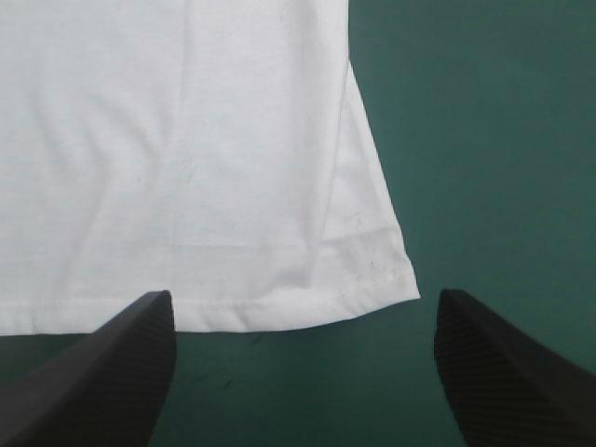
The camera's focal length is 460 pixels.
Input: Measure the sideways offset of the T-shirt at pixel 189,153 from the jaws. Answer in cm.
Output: Left 7.6 cm.
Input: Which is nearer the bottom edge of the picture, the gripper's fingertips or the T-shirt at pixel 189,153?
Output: The gripper's fingertips.
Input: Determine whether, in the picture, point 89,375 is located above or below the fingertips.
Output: Below.
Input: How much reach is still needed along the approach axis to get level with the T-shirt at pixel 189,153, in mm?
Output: 203 mm.
